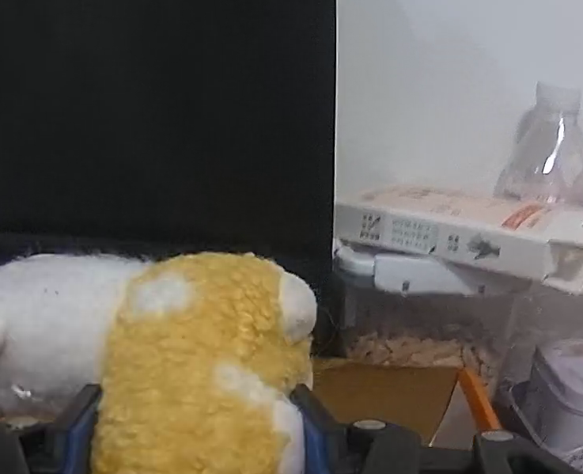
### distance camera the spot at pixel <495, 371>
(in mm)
327 millimeters

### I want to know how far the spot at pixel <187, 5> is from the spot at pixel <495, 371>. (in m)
0.263 meters

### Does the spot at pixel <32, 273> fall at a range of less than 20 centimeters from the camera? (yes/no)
Yes

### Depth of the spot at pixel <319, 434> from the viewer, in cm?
10.8 centimeters

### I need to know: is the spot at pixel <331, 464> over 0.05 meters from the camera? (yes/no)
Yes

